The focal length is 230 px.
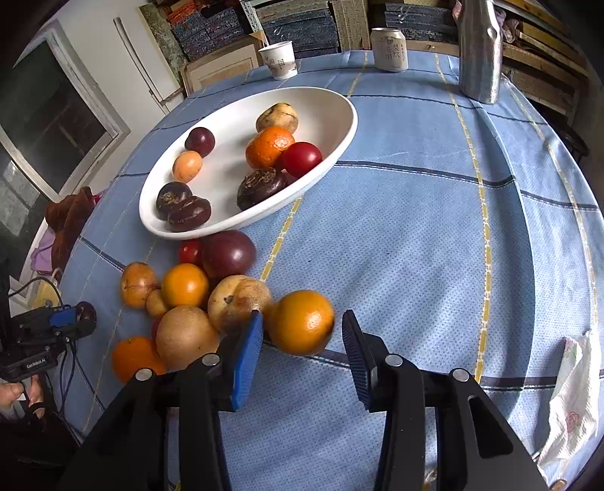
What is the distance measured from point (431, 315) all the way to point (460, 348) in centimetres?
2.9

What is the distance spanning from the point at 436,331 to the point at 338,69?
491 millimetres

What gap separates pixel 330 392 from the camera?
119 millimetres

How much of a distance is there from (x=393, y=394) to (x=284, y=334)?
6.2 centimetres

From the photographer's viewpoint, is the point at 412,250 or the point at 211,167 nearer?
the point at 412,250

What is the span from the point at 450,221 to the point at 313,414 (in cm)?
16.2

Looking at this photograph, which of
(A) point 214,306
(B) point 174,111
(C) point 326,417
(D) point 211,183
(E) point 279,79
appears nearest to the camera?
(C) point 326,417

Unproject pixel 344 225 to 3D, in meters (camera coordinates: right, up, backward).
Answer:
(0.031, 0.024, -0.171)

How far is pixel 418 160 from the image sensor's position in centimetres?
18.4

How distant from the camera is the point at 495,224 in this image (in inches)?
5.29

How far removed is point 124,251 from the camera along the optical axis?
24.5cm

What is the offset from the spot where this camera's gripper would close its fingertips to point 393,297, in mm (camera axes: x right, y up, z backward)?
(55, 11, -7)

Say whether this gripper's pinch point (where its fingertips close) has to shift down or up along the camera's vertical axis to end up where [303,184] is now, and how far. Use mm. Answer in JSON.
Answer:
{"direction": "up", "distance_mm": 85}

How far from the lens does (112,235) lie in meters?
0.278

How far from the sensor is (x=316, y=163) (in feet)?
0.543

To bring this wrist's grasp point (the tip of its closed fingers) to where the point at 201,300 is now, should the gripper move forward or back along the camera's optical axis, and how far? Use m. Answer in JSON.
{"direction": "forward", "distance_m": 0.023}

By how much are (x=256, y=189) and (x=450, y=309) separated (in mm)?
155

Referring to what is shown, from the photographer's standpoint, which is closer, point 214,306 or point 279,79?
point 214,306

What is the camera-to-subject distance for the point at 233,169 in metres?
0.232

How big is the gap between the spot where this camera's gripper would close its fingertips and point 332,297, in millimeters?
28

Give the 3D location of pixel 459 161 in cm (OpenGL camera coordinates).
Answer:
(14.9, 9.2, -17.2)

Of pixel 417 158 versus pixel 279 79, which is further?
pixel 279 79

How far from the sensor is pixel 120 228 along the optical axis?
0.278 metres

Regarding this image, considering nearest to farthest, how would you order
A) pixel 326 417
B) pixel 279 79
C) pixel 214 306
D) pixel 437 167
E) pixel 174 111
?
pixel 326 417
pixel 214 306
pixel 437 167
pixel 279 79
pixel 174 111

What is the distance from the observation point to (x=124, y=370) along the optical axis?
11.4cm

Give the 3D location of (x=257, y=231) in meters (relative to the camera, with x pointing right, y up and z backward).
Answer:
(-0.038, 0.022, -0.191)

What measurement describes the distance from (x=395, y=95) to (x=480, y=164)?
172 millimetres
